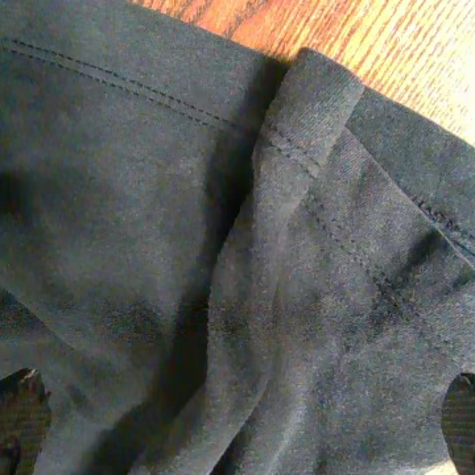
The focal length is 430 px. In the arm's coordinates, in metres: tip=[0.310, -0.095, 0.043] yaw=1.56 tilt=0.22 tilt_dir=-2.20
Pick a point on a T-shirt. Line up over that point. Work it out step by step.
T-shirt: at (148, 215)
Spot straight below the gripper: (272, 299)
Error right in the picture ≈ -0.044 m
Error up in the picture ≈ 0.026 m
Picture right, in the arm's axes = (cos(yaw), sin(yaw)) = (cos(1.56), sin(1.56)) = (0.011, 1.000)
Picture up, in the arm's axes = (-sin(yaw), cos(yaw)) = (-1.000, 0.011)
Move = error right × picture right + error up × picture up = -0.044 × (0.011, 1.000) + 0.026 × (-1.000, 0.011) = (-0.026, -0.044) m
New position = tip + move = (0.310, -0.095) + (-0.026, -0.044) = (0.284, -0.139) m
Distance to move = √((-0.026)² + (-0.044)²) = 0.051 m
Already lined up (within 0.02 m)? 0.051 ≥ 0.02, so no
